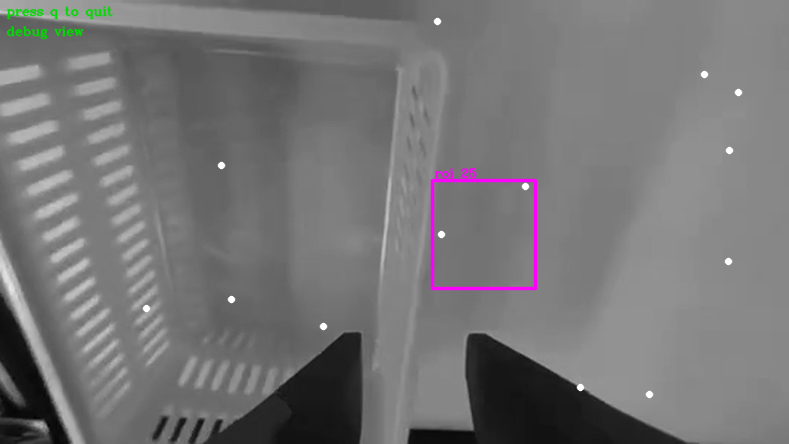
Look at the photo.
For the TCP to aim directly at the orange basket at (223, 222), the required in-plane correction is 7.7 centimetres left and 0.4 centimetres up.
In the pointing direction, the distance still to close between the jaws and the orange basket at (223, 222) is 10.8 centimetres.
